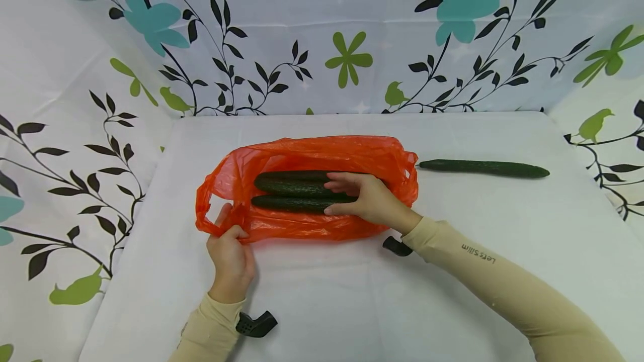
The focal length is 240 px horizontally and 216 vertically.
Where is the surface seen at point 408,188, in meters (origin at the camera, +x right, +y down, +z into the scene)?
(0.145, 0.015, 0.427)

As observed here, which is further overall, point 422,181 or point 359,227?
point 422,181

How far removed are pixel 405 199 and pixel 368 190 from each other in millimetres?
95

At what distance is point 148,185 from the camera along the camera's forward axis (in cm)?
54.5

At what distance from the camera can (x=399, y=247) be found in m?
0.407

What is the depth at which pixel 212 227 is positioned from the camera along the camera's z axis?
0.387m

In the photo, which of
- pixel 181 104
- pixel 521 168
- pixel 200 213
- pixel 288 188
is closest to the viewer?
pixel 200 213

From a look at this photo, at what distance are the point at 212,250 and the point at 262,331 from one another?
0.497 feet

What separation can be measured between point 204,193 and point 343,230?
24.1 centimetres

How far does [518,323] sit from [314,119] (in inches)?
23.39

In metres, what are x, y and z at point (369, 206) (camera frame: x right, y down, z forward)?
(0.064, 0.044, 0.365)

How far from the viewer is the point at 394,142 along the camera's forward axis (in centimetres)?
53.6

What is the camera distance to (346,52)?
506mm

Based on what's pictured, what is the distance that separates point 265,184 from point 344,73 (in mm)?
328

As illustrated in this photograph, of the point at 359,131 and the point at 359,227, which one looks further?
the point at 359,131

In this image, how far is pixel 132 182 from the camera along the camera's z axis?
50.9 centimetres

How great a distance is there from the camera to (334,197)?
48.3 centimetres

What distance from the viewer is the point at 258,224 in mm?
476

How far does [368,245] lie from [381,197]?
5.77 inches

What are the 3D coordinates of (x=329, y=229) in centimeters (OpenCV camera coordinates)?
(0.6, 9.7, 43.7)

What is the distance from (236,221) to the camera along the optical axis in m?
0.427

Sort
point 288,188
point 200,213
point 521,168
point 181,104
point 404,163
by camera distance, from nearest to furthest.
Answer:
point 200,213 → point 404,163 → point 288,188 → point 521,168 → point 181,104

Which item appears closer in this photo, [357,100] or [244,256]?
[244,256]
